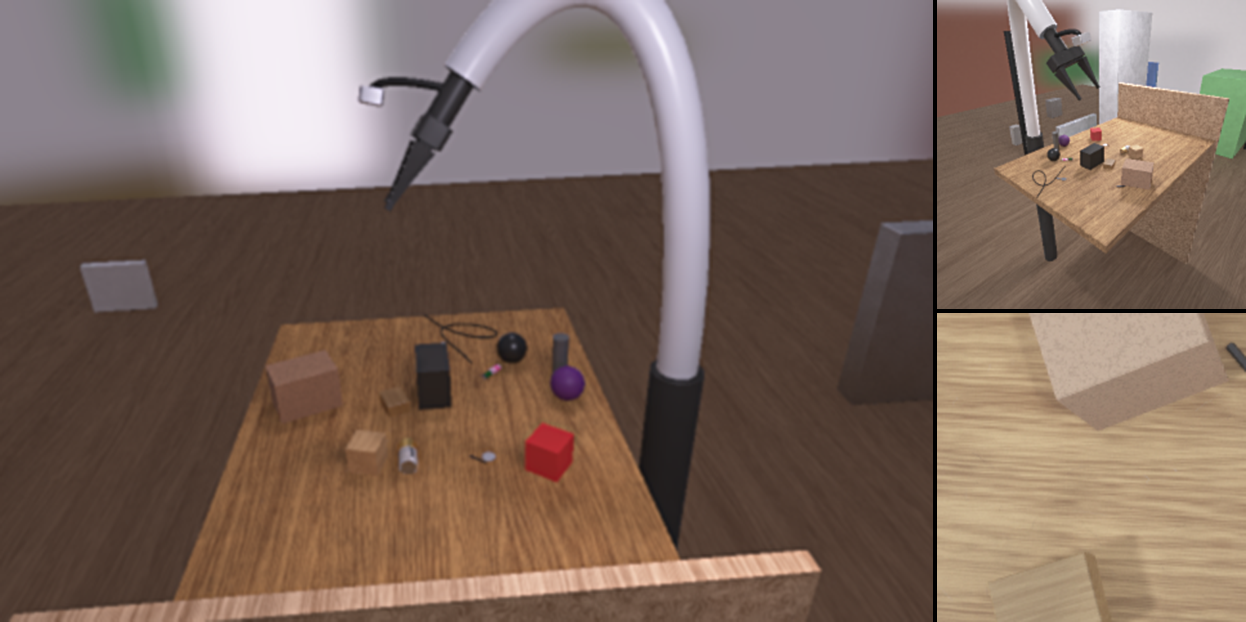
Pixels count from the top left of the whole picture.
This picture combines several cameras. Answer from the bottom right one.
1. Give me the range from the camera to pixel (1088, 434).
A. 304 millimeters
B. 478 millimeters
B
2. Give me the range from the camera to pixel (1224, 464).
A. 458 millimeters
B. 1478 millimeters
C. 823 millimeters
A
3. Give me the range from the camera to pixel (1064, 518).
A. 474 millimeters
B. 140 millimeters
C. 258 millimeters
A
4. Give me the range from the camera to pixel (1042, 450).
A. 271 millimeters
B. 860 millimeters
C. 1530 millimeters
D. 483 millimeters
D
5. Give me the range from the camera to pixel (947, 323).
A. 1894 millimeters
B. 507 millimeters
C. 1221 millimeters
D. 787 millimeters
B
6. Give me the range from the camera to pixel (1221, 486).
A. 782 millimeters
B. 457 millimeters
B
